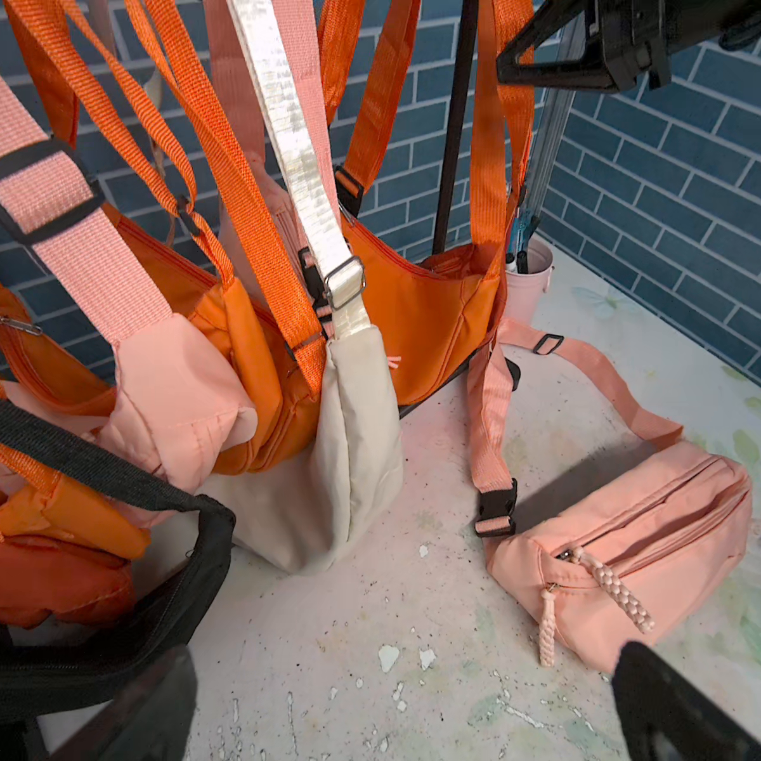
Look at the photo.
Ignoring sideways offset, the black bag at pixel <19, 680> is ahead of the fingertips along the gripper's axis by 89 mm.
The pink bag at pixel <611, 572> lies roughly 316 mm from the fingertips.
Relative to where the gripper currently aims, the black bag at pixel <19, 680> lies 222 mm left and 152 mm down.
